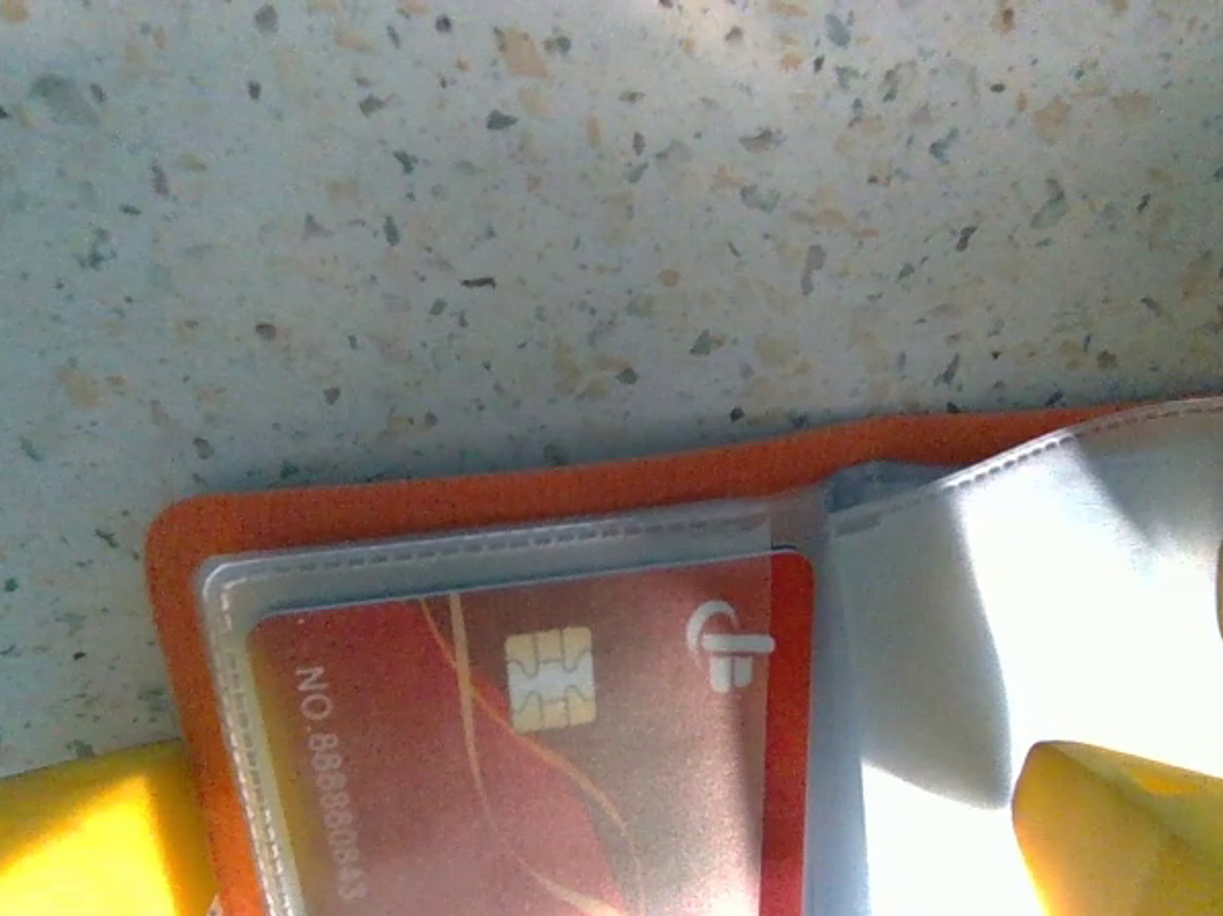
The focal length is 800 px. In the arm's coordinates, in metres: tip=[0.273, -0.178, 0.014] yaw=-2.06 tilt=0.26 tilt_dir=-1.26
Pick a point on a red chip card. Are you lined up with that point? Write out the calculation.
Red chip card: at (536, 767)
Where the gripper would land: (618, 782)
Gap right in the picture ≈ -0.010 m
Gap up in the picture ≈ 0.007 m
Picture right, in the arm's axes = (cos(yaw), sin(yaw)) = (cos(-2.06), sin(-2.06)) = (-0.470, -0.883)
Picture up, in the arm's axes = (-sin(yaw), cos(yaw)) = (0.883, -0.470)
Move = gap right × picture right + gap up × picture up = -0.010 × (-0.470, -0.883) + 0.007 × (0.883, -0.470) = (0.011, 0.006) m
Goal = tip + move = (0.273, -0.178) + (0.011, 0.006) = (0.284, -0.172) m
Distance to move = √(0.011² + 0.006²) = 0.013 m
Lined up (within 0.02 m)? 0.013 < 0.02, so yes
